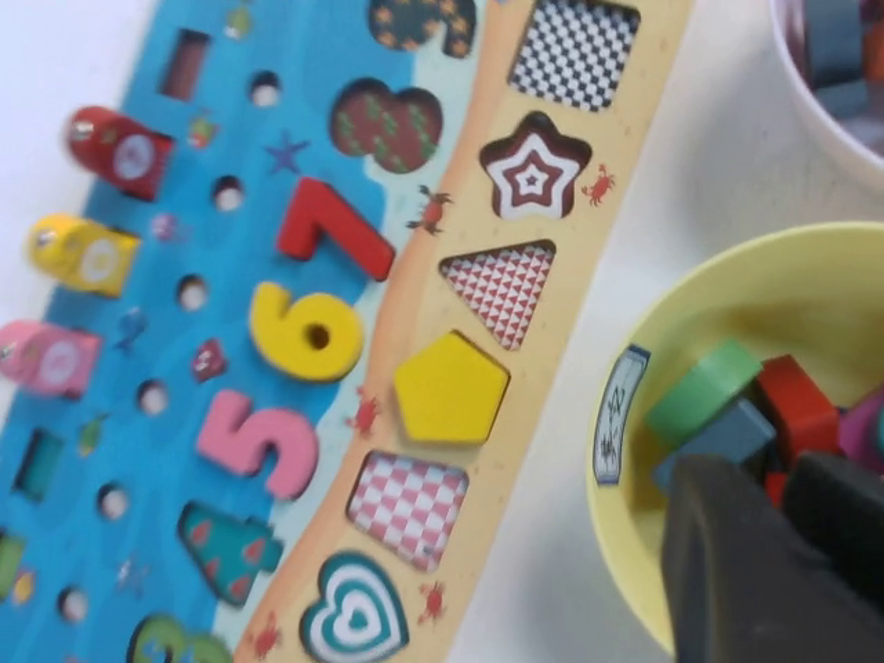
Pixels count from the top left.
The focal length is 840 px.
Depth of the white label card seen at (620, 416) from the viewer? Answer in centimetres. 22.7 cm.
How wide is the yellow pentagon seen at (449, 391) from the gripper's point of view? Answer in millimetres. 34 mm.
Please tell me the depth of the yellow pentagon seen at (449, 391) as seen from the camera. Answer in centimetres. 25.7 cm.
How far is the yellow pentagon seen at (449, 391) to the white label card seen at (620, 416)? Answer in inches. 2.2 in.
